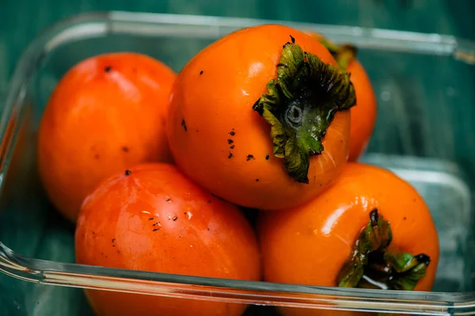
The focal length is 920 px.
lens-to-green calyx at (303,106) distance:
335mm
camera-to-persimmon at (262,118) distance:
320mm
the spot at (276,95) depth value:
318mm
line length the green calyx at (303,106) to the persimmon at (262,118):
22mm
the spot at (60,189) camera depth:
392mm
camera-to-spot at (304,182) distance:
327mm
